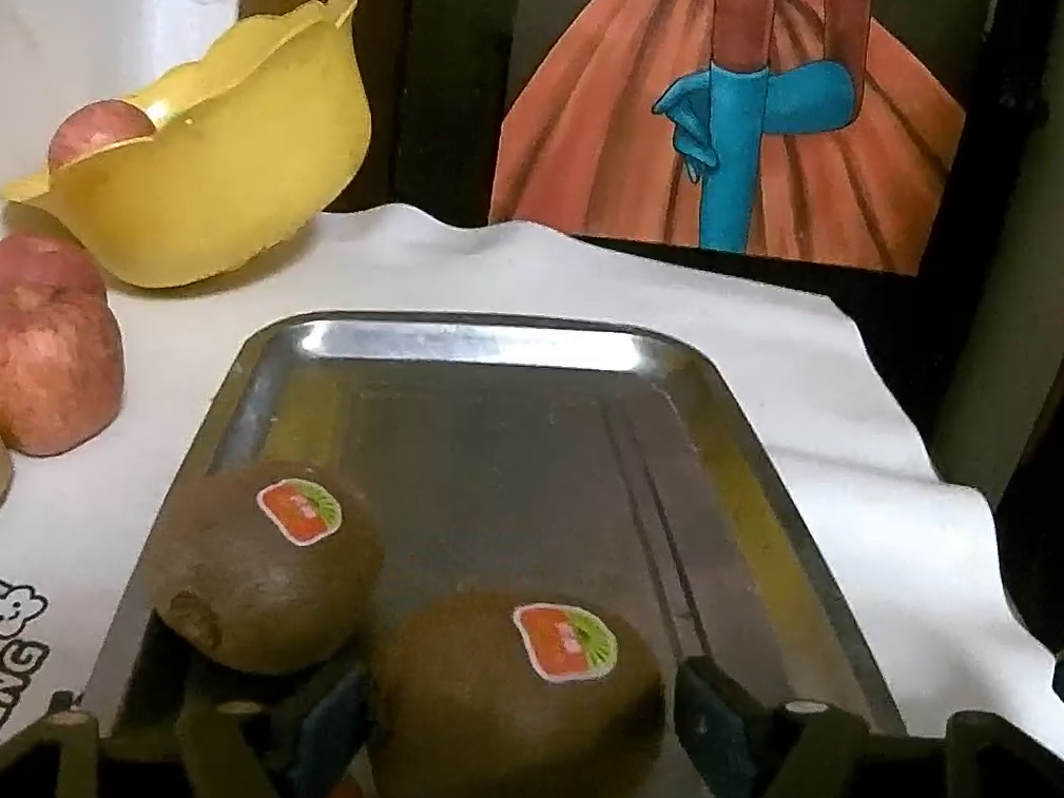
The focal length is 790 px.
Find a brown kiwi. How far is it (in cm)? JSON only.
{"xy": [515, 720], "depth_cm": 12.9}
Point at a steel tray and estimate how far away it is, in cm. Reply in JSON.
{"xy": [451, 326], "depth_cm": 35.2}
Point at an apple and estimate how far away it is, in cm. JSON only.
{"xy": [97, 132], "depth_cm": 34.5}
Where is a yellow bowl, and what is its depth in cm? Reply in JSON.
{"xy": [209, 172], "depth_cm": 31.7}
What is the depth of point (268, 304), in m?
0.390
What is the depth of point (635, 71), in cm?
73.6
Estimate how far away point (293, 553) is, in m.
0.177
